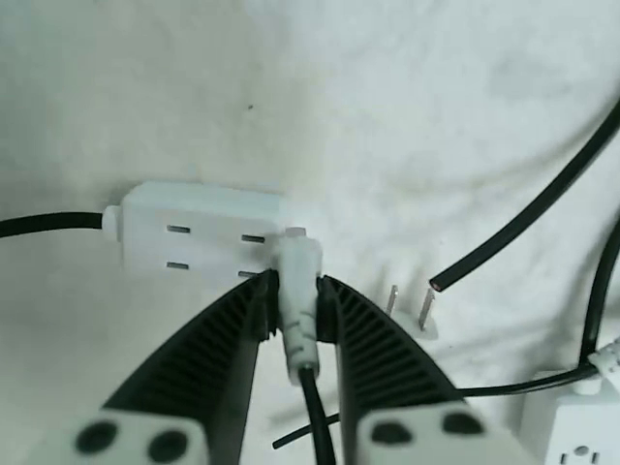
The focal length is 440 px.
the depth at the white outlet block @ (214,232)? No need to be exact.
Around 14 cm.
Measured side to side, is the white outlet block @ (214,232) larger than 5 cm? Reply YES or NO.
NO.
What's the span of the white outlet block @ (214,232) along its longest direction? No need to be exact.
Best guess, 6 cm.
